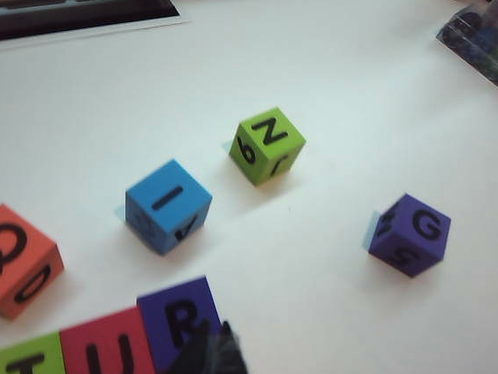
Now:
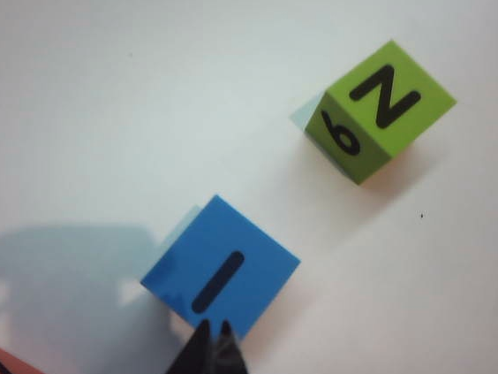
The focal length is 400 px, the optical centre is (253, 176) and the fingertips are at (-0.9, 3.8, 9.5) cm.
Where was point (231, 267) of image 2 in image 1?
[175, 192]
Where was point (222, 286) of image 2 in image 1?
[169, 200]
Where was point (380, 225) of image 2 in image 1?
[265, 210]
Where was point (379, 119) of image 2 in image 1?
[265, 141]
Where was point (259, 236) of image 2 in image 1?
[192, 181]
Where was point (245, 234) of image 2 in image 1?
[185, 179]
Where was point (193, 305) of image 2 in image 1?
[153, 206]
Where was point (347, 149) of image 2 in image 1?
[249, 160]
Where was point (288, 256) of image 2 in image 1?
[206, 194]
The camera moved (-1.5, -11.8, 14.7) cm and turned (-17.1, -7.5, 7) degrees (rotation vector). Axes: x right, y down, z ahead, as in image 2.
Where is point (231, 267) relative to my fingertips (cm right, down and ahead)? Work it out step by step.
In image 1: (175, 192)
Lens distortion: small
With the camera's turn undone = (175, 192) rotated by (17.1, 7.5, -7) degrees = (222, 78)
Parallax in y = 78 - 267 = -189 px
Pixels from centre = 78 - 176 = -98 px
Depth = (focal length * move down - pixels from centre * move ahead) / parallax = (400 * (-11.8) - (-98) * 14.7) / (-189) = (-4720 - (-1440.6)) / (-189) = -3279.4 / (-189) = 17.4 cm
Right of the camera = (x - centre x) * depth / focal length = (231 - 253) * 17.4 / 400 = -1.0 cm
Down from the camera = (y - centre y) * depth / focal length = (267 - 176) * 17.4 / 400 = 4.0 cm
From the fingertips = (right, down, depth) - fingertips = (-1.0, 4.0, 17.4) - (-0.9, 3.8, 9.5) = (-0.1, 0.2, 7.9) cm
If I closed now, would that point be between the fingertips? no
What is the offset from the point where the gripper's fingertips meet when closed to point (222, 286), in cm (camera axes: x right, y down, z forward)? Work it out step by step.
In image 1: (169, 200)
Lens distortion: small
With the camera's turn undone = (169, 200) rotated by (17.1, 7.5, -7) degrees = (218, 87)
Parallax in y = 87 - 286 = -199 px
Pixels from centre = 87 - 176 = -89 px
Depth = (focal length * move down - pixels from centre * move ahead) / parallax = (400 * (-11.8) - (-89) * 14.7) / (-199) = (-4720 - (-1308.3)) / (-199) = -3411.7 / (-199) = 17.1 cm
Right of the camera = (x - centre x) * depth / focal length = (222 - 253) * 17.1 / 400 = -1.3 cm
Down from the camera = (y - centre y) * depth / focal length = (286 - 176) * 17.1 / 400 = 4.7 cm
From the fingertips = (right, down, depth) - fingertips = (-1.3, 4.7, 17.1) - (-0.9, 3.8, 9.5) = (-0.4, 0.9, 7.6) cm
If I closed now, would that point be between the fingertips? no
